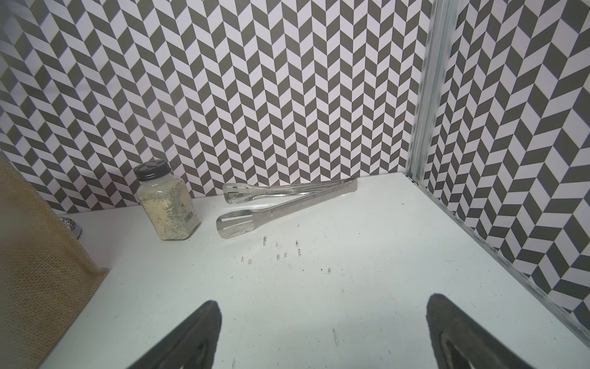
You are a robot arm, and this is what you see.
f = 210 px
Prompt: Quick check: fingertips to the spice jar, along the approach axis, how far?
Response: 21.1 cm

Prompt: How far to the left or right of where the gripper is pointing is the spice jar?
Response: Left: 21.5 cm

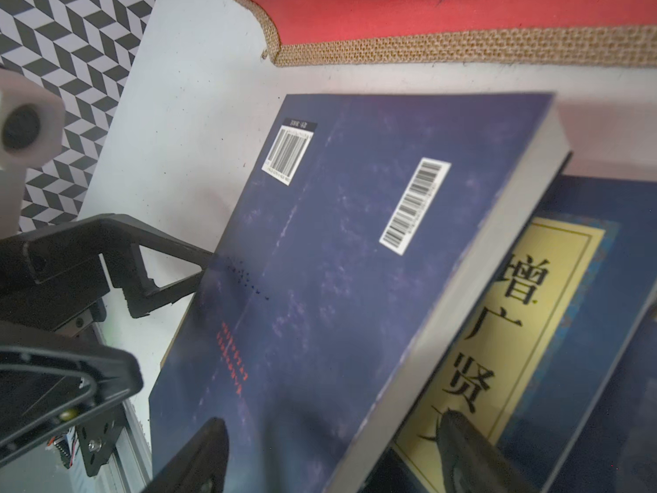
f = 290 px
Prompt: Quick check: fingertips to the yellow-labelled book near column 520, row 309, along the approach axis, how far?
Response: 1.3 cm

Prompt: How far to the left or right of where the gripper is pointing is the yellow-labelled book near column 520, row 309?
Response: Right: 6.3 cm

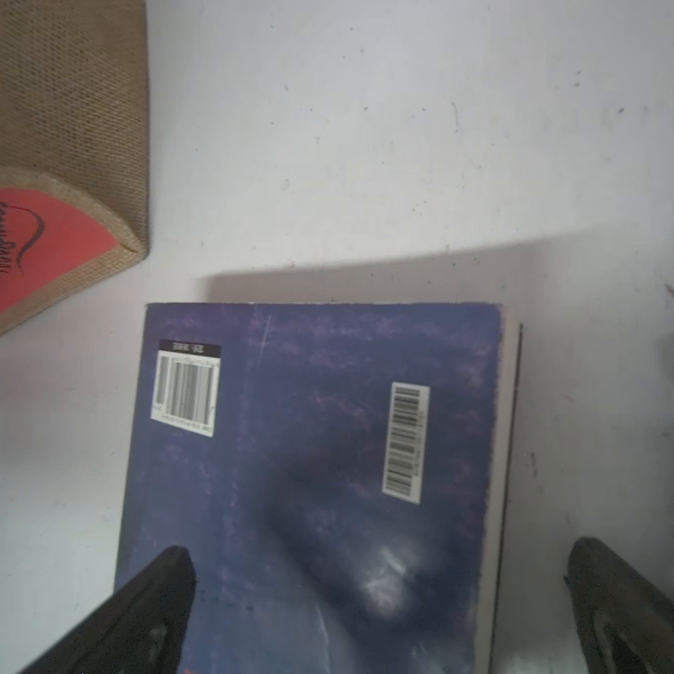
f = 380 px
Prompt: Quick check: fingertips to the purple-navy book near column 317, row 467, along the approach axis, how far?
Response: 1.1 cm

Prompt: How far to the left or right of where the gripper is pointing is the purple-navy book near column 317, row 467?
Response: Left: 0.9 cm

